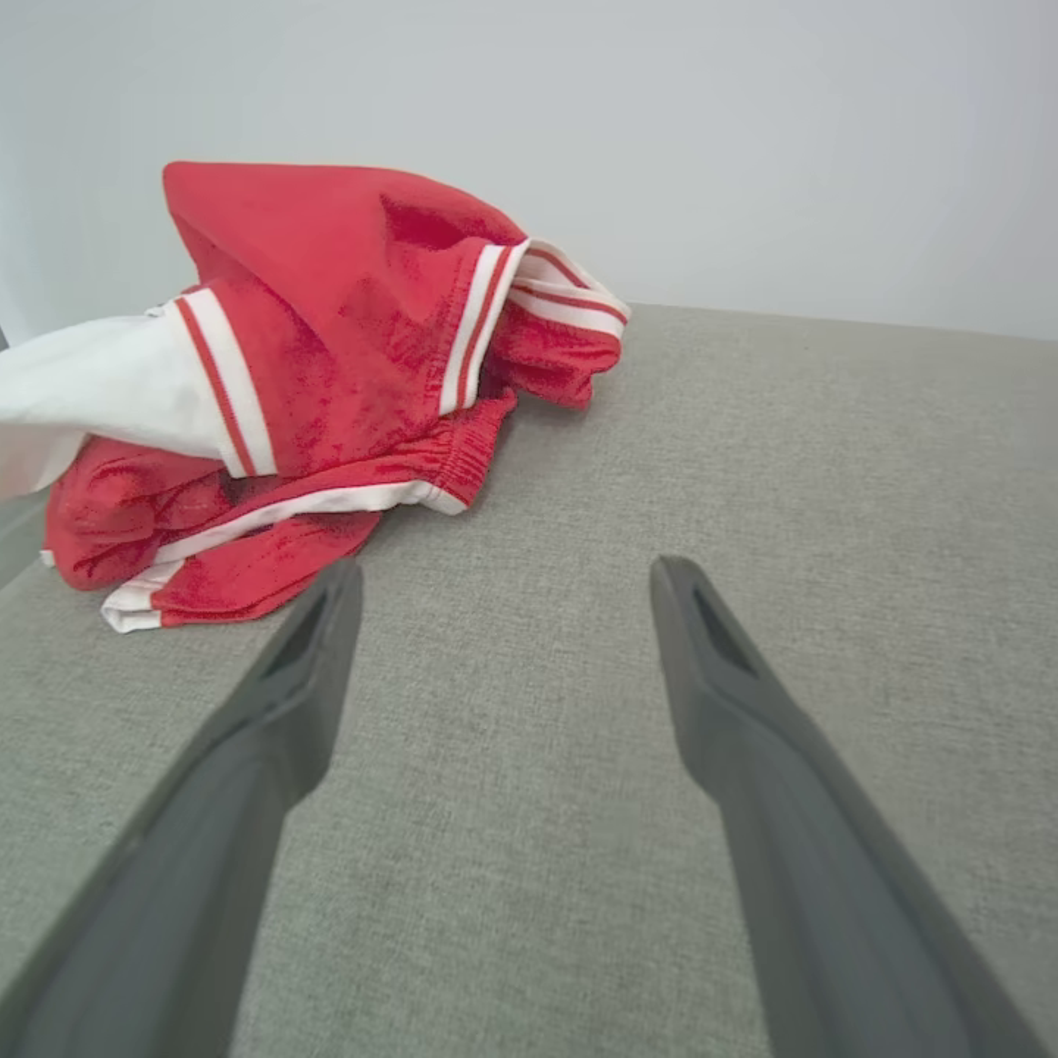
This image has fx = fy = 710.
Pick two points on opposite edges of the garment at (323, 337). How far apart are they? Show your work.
True size ≈ 21.6 cm
Edge pixels: (72, 582), (469, 196)
Apparent size = √((469 - 72)² + (582 - 196)²) = 554 px
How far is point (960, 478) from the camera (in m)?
0.280
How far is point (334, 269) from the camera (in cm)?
24.0
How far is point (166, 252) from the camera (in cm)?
76.4
